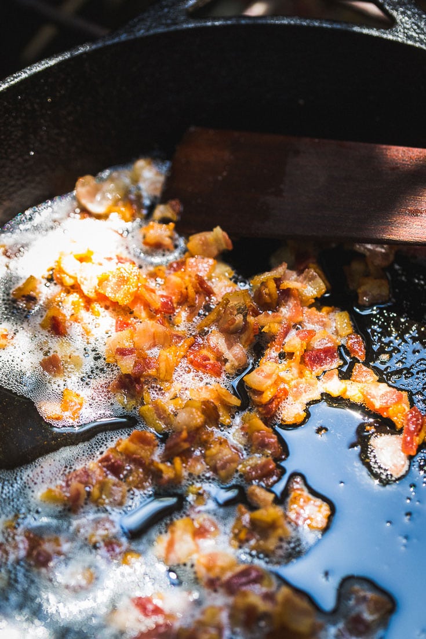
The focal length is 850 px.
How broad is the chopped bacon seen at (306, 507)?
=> 1.3 cm, roughly.
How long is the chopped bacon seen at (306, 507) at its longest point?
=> It comes to about 2.0 cm.
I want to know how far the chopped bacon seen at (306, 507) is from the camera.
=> Estimated at 30.0 cm.
